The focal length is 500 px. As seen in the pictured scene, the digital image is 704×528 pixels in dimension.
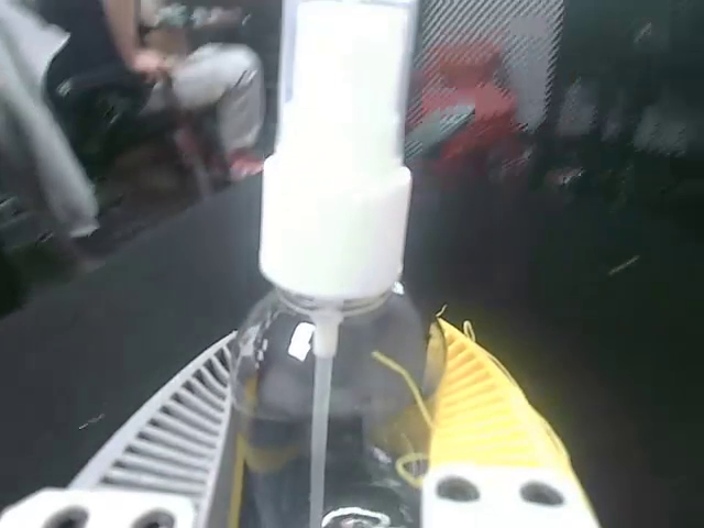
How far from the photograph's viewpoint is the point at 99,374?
0.333 m

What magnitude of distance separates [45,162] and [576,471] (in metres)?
1.410

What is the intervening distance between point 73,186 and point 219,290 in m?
1.148

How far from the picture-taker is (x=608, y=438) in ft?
0.840

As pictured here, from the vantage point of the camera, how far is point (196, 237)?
1.546 feet

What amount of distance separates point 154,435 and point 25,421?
279 mm

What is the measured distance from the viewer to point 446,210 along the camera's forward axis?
0.461 metres

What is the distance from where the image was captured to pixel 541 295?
352mm

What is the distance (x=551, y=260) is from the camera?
383mm

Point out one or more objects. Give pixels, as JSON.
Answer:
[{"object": "clear bottle", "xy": [331, 375]}]

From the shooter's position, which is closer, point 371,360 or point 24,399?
point 371,360

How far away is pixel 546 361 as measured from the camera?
0.992 feet

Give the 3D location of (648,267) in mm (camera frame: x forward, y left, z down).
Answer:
(363, -224, 7)

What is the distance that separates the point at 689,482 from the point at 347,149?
0.256 metres

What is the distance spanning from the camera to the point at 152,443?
0.281 feet

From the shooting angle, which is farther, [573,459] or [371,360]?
[573,459]

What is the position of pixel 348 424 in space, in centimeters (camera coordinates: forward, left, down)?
(8.8, -0.2, 2.9)
